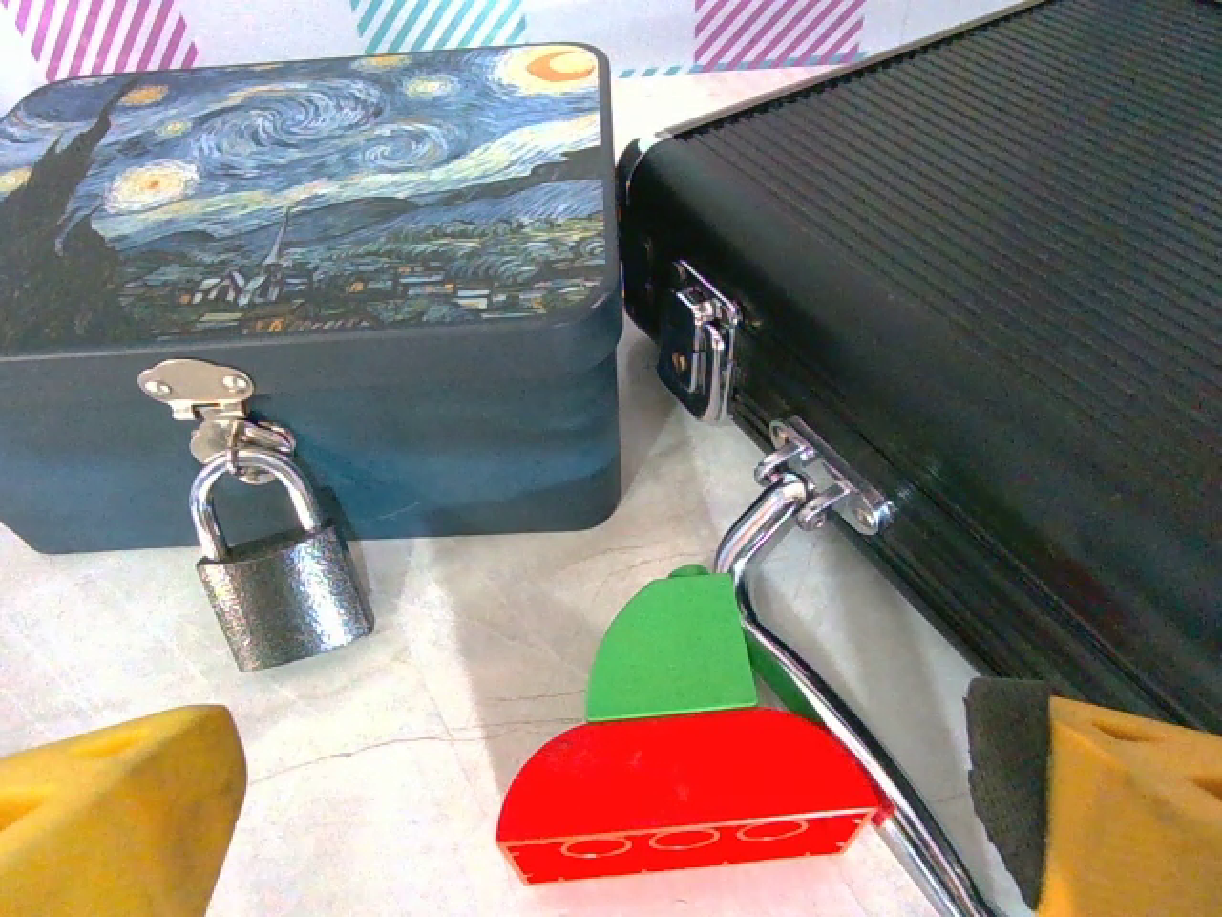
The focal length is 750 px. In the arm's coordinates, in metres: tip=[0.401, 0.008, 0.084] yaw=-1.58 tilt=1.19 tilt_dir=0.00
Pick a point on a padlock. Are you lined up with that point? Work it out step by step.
Padlock: pixel (287, 600)
Going straight down, the gripper lands at: (625, 841)
Gap right in the image ≈ -0.073 m
Gap up in the image ≈ 0.052 m
Image right, in the arm's axes = (cos(yaw), sin(yaw)) = (cos(-1.58), sin(-1.58)) = (-0.009, -1.000)
Image up, in the arm's axes = (-sin(yaw), cos(yaw)) = (1.000, -0.009)
Move = gap right × image right + gap up × image up = -0.073 × (-0.009, -1.000) + 0.052 × (1.000, -0.009) = (0.053, 0.073) m
New position = tip + move = (0.401, 0.008) + (0.053, 0.073) = (0.454, 0.081) m
Distance to move = √(0.053² + 0.073²) = 0.090 m
Lined up (within 0.02 m)? 0.090 ≥ 0.02, so no
